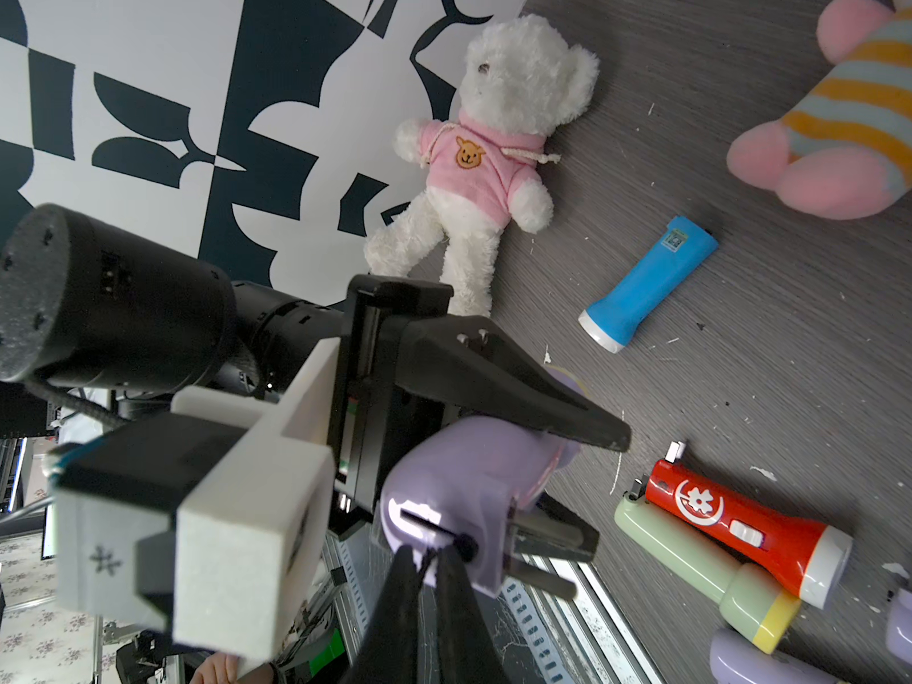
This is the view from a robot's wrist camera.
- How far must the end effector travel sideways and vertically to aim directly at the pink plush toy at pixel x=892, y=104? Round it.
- 0.24 m to the right / 0.10 m up
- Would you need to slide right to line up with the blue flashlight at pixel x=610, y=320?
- Yes
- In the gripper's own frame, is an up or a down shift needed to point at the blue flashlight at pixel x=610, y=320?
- Down
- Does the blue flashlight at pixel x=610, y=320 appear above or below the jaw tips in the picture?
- Above
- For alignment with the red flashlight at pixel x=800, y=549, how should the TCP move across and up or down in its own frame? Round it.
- 0.23 m to the right / 0.13 m down
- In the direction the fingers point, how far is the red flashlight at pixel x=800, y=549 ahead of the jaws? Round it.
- Approximately 0.10 m
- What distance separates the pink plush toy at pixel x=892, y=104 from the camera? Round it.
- Approximately 0.21 m
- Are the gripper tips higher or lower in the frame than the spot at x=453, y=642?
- Higher
